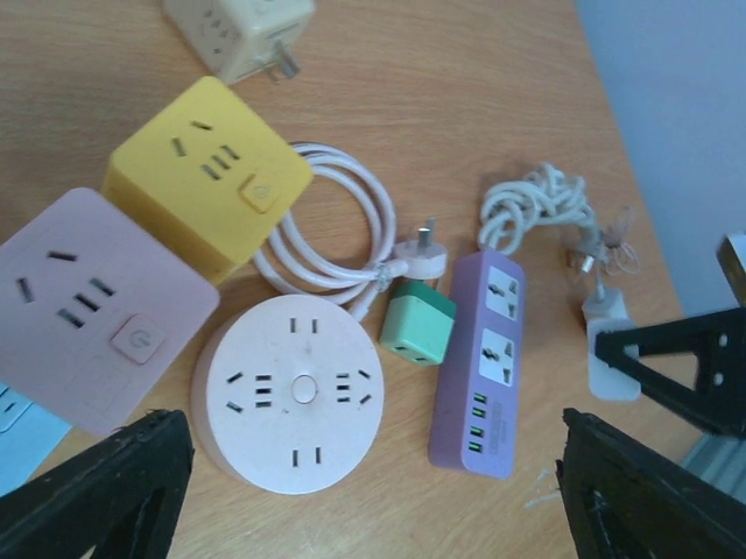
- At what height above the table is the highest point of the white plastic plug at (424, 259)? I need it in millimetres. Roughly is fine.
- 38 millimeters
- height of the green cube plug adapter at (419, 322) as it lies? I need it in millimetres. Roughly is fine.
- 28 millimeters
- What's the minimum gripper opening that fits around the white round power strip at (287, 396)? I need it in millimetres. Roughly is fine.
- 102 millimeters
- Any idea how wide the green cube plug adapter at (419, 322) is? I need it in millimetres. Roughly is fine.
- 44 millimeters
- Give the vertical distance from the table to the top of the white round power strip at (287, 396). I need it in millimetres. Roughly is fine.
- 29 millimeters
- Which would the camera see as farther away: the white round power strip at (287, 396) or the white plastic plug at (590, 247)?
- The white plastic plug
